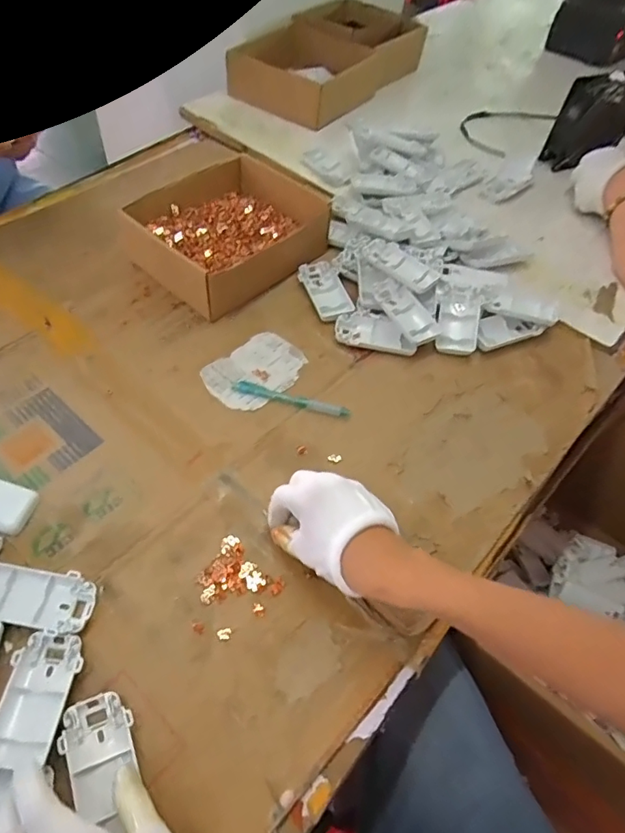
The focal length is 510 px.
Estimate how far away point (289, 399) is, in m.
0.550
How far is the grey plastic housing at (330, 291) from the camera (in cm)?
64.5
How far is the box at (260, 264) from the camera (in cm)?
66.7
